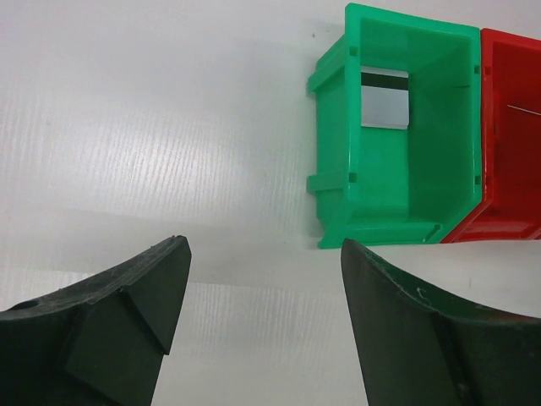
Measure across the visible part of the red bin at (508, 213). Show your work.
True size ≈ 18.4 cm
Edges: (491, 30), (491, 238)
Size in the image = 238 − 30 = 208 px
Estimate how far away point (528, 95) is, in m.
0.334
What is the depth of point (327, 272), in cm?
31.1
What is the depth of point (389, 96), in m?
0.319
